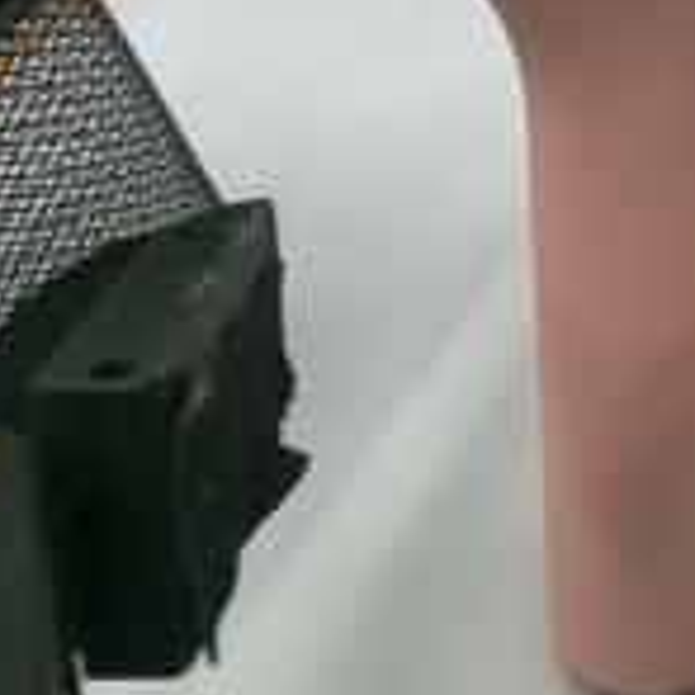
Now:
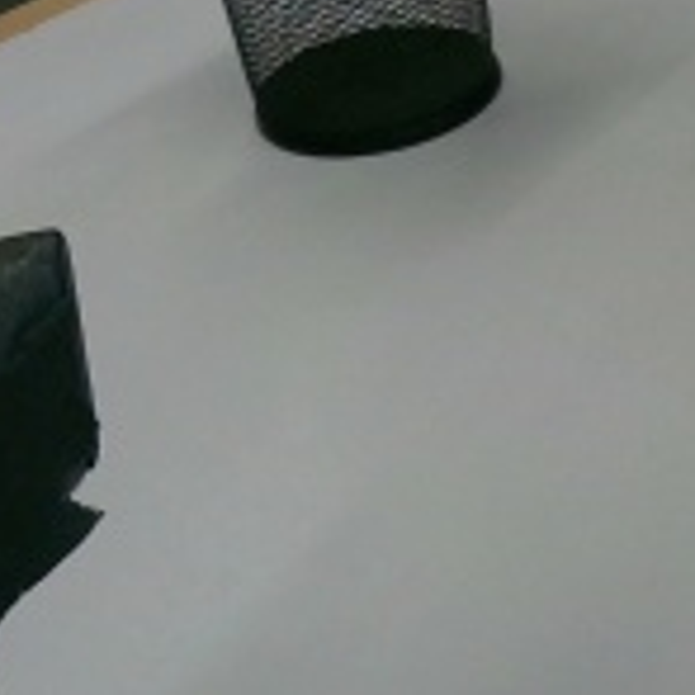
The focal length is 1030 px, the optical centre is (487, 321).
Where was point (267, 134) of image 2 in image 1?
out of view
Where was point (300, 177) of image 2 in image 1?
hidden
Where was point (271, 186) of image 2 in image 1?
out of view
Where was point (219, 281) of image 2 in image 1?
out of view
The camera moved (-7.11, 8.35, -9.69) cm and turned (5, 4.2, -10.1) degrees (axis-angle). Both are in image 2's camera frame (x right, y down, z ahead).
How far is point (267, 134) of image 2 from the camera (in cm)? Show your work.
Same point in image 1: out of view, so can't triangulate
Depth by eye ≈ 33.3 cm
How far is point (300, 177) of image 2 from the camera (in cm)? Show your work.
Same point in image 1: hidden, so can't triangulate
Depth by eye ≈ 31.4 cm
